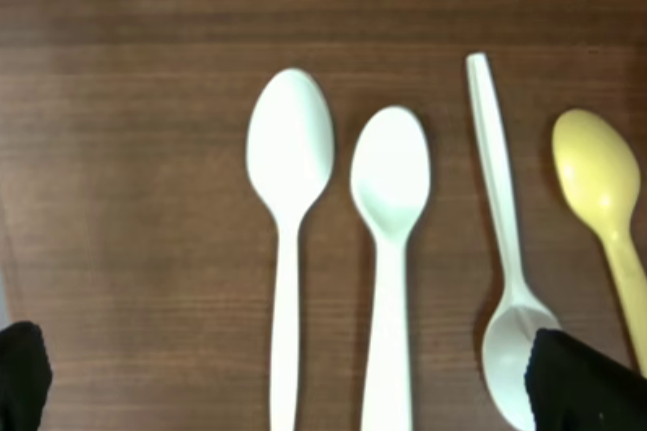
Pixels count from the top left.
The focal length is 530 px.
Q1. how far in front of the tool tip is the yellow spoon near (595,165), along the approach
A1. Around 12.9 centimeters.

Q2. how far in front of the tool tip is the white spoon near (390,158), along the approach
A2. Around 13.0 centimeters.

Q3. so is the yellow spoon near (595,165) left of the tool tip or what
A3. No.

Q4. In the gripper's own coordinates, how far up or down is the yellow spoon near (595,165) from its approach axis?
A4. Down: 2.4 centimeters.

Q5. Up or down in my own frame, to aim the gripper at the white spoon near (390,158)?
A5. Down.

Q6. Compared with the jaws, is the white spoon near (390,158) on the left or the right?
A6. Right.

